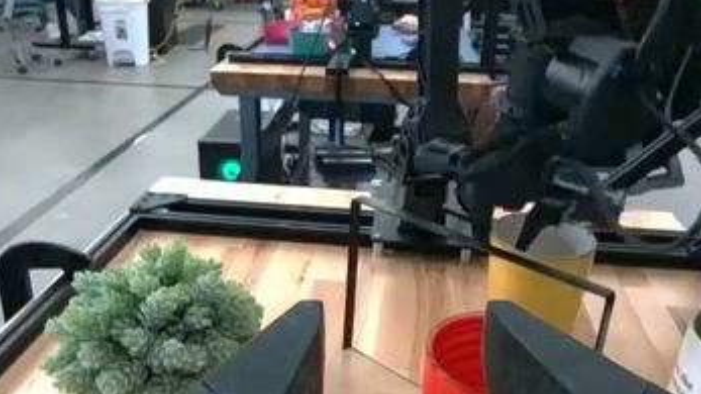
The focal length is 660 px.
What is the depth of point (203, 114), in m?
4.697
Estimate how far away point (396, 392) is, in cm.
49.7
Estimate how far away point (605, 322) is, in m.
0.385
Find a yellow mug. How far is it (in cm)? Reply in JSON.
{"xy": [562, 249], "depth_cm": 57.8}
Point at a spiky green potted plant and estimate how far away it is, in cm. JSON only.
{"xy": [158, 320], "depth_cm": 44.2}
